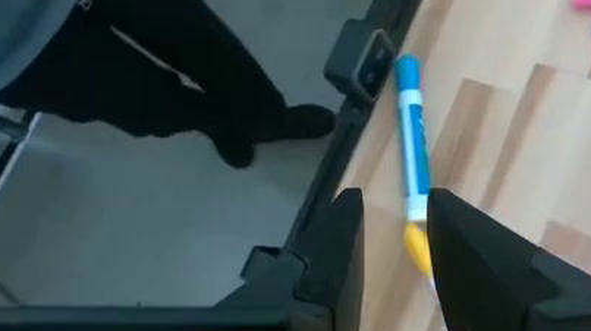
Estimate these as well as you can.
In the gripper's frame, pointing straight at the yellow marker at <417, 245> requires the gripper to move down.
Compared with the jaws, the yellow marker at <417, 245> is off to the right.
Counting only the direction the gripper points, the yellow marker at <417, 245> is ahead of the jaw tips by 171 mm.
